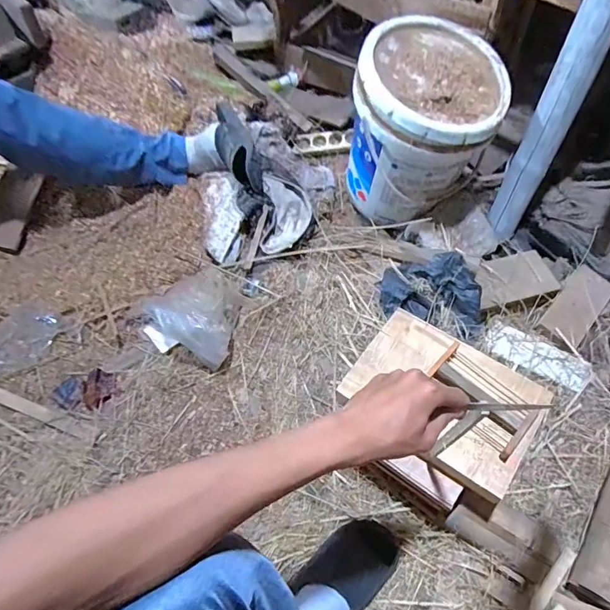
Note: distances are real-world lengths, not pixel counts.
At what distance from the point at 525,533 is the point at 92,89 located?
1.291 meters

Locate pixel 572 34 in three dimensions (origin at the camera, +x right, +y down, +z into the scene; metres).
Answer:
(0.482, -0.476, 0.759)

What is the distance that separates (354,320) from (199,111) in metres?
0.684

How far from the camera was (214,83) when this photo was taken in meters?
1.263

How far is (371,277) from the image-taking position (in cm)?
98.8

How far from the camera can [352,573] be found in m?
0.627

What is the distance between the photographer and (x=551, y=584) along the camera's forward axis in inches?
23.55

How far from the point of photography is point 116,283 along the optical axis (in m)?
0.935

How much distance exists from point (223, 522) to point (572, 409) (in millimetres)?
754

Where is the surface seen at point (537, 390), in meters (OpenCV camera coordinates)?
(0.365, 0.135, 0.614)

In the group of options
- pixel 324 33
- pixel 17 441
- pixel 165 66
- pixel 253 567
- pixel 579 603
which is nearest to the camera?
pixel 253 567

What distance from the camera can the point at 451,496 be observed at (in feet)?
1.917

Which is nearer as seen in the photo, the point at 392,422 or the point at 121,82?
the point at 392,422

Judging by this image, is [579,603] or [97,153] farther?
[97,153]

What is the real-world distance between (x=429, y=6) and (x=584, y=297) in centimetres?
70.1

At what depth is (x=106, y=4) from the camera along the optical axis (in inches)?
57.61

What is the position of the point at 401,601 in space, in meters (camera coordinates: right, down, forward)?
(0.157, 0.478, 0.622)

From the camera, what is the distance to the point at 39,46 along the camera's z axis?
107.2 centimetres

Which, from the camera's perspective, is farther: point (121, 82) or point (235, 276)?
point (121, 82)

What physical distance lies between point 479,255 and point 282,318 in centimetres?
48.6

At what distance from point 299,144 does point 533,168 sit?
23.00 inches

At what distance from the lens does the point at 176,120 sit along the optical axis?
3.867 feet

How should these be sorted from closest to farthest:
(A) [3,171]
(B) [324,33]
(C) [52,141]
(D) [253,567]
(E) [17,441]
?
1. (D) [253,567]
2. (E) [17,441]
3. (C) [52,141]
4. (A) [3,171]
5. (B) [324,33]
